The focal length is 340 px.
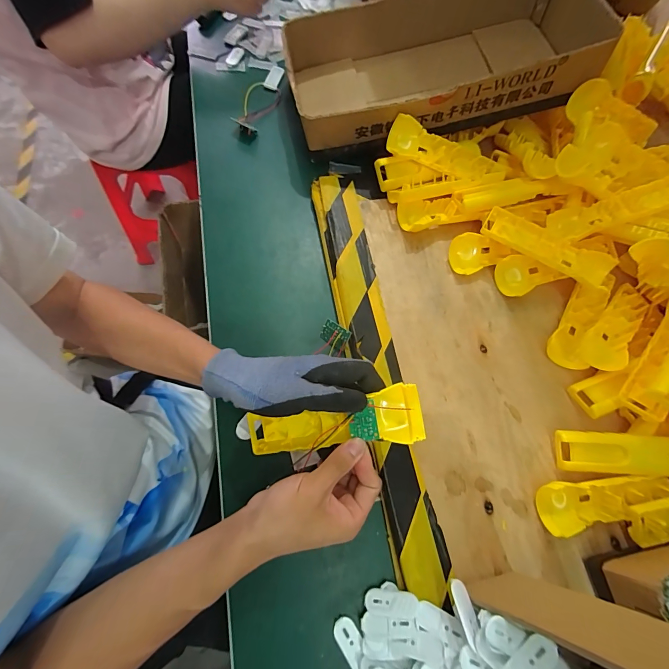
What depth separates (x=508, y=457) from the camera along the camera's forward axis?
372mm

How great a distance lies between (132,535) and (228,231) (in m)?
0.38

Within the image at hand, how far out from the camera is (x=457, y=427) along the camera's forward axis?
37.6cm

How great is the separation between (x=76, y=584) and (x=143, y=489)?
9.2 cm

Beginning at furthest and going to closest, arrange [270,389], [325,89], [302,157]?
[325,89]
[302,157]
[270,389]

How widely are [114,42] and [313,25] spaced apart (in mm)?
313

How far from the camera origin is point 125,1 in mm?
483

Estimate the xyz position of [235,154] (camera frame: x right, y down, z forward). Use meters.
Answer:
(-0.151, -0.273, 0.511)

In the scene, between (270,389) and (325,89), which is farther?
(325,89)

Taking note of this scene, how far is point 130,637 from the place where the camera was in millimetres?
269

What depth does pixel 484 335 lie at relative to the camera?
423mm

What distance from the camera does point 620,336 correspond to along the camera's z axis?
0.41 meters

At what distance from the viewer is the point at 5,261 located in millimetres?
264

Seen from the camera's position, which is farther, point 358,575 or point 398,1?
point 398,1

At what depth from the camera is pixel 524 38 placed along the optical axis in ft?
1.82

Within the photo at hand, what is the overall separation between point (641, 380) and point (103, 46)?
87.5 centimetres

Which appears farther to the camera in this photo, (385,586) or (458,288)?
(458,288)

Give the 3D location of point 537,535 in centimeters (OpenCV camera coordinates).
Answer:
(20.8, 20.5, 34.4)

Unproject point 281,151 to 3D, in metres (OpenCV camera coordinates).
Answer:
(-0.081, -0.279, 0.515)

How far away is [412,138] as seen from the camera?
459 millimetres

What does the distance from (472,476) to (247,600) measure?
25.0cm

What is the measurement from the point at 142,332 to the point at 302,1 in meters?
0.72

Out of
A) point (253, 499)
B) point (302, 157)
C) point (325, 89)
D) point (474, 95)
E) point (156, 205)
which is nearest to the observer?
point (253, 499)
